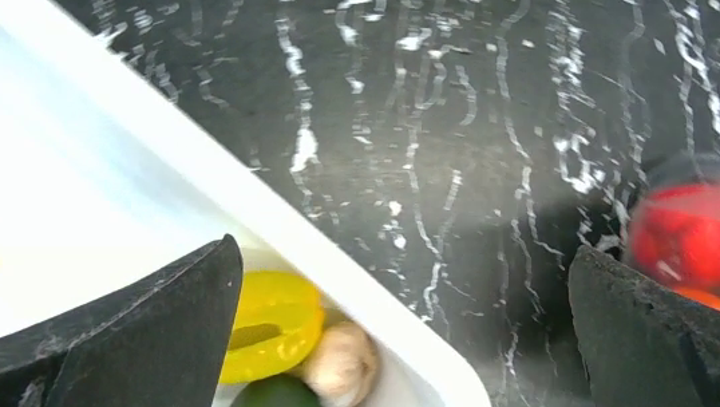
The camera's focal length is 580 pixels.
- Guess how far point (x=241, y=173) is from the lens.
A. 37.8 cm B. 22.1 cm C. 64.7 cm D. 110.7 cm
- B
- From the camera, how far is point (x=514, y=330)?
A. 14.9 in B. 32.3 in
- A
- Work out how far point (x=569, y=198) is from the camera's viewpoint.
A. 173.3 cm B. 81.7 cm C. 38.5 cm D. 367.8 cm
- C
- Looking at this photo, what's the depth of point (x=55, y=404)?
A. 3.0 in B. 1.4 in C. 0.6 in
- A
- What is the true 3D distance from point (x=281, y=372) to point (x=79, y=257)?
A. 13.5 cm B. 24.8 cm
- A
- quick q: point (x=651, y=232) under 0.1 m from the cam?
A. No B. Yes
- A
